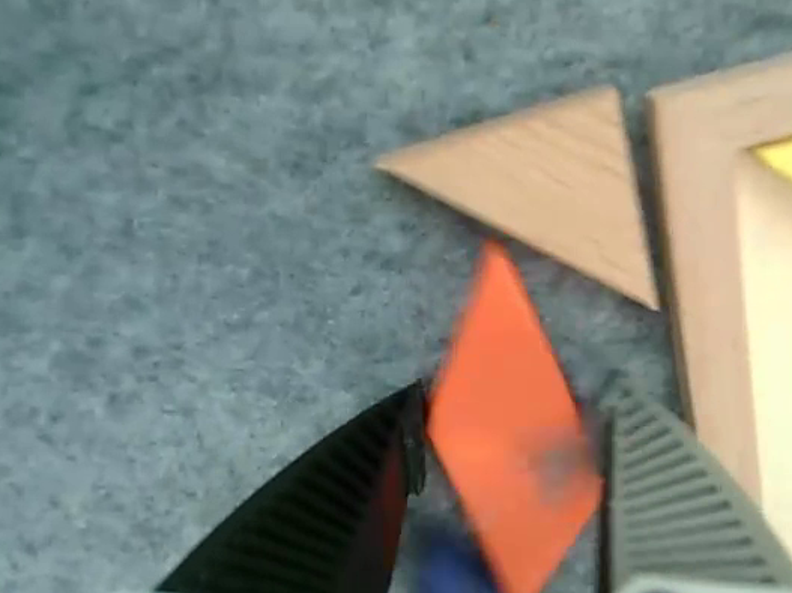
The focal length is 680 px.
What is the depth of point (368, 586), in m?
0.099
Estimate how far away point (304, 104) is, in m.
0.101
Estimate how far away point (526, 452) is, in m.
0.118
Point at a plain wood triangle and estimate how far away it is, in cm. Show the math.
Location: (543, 171)
Edges: (516, 235), (590, 90)
Apparent span = √((590 - 516)² + (235 - 90)²) = 163 px
Physical span ≈ 2.2 cm
Depth = focal length × physical span / apparent span = 680 × 2.2 / 163 = 9.2 cm
